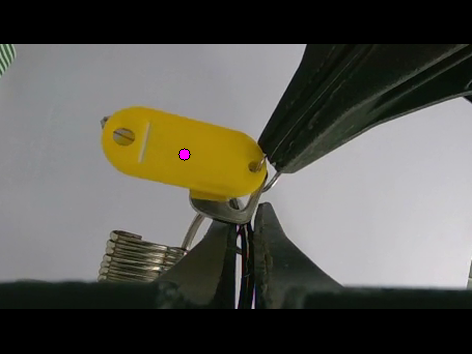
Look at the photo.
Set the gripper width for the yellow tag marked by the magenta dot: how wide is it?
1.9 cm.
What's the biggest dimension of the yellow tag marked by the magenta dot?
4.8 cm.
